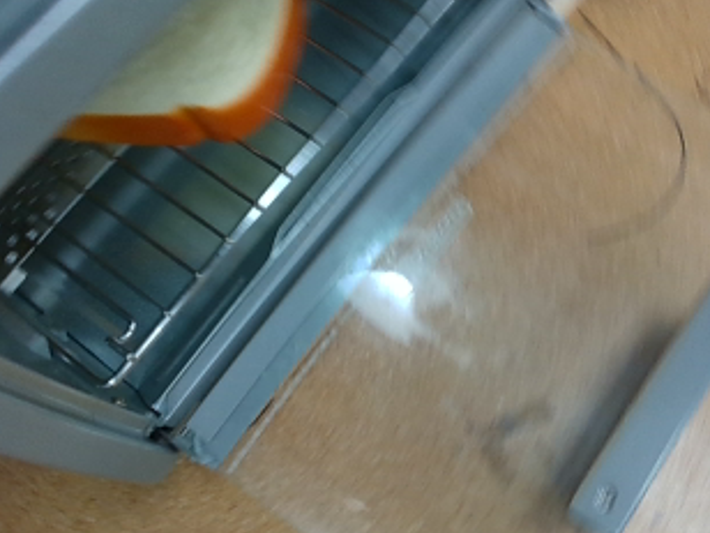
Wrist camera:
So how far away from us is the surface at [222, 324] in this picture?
around 12.4 inches
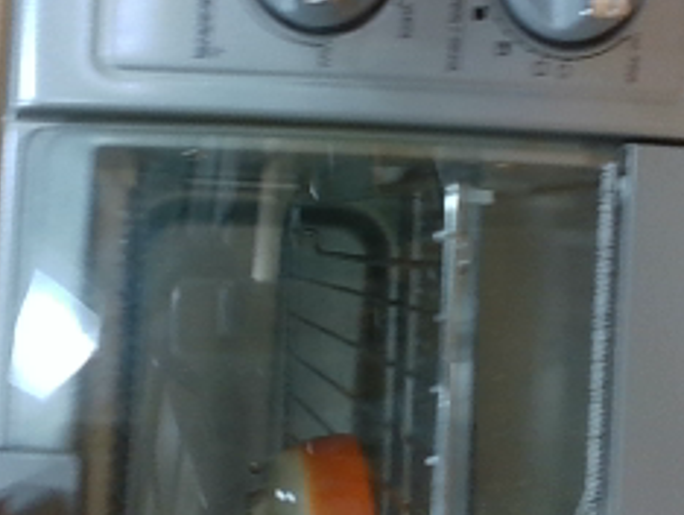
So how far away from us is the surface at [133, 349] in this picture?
around 9.2 inches
